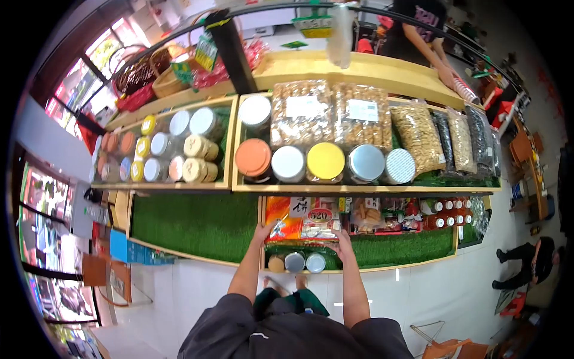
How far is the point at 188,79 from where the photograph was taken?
542 mm

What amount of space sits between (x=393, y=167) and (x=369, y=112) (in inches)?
6.41

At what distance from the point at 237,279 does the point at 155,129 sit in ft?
1.879

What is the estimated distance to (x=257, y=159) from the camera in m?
0.454

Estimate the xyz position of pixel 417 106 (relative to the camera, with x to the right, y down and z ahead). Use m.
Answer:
(0.416, -0.274, 0.466)

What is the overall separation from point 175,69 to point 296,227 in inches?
32.28

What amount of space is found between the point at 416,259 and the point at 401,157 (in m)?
0.749

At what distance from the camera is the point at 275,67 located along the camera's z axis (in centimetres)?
71.3

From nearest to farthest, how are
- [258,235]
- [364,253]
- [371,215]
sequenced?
1. [258,235]
2. [371,215]
3. [364,253]

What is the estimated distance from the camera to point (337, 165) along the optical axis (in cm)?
43.3

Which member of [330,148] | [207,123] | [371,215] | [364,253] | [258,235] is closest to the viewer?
[330,148]

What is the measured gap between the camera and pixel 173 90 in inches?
25.40

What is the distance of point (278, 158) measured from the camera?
0.409 meters

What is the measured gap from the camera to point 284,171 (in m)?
0.416

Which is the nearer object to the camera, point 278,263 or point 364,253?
point 278,263

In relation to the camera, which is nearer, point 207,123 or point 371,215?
point 207,123

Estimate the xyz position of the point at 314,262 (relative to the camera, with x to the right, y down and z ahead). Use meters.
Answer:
(0.097, 0.327, 0.769)

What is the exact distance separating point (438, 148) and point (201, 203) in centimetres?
116.8

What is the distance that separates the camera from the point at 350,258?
22.66 inches

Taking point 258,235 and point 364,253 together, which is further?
point 364,253

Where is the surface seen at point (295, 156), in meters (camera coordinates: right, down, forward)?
(0.005, -0.072, 0.409)

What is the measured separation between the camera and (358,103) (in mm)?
445

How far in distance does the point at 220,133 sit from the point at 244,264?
0.432 m
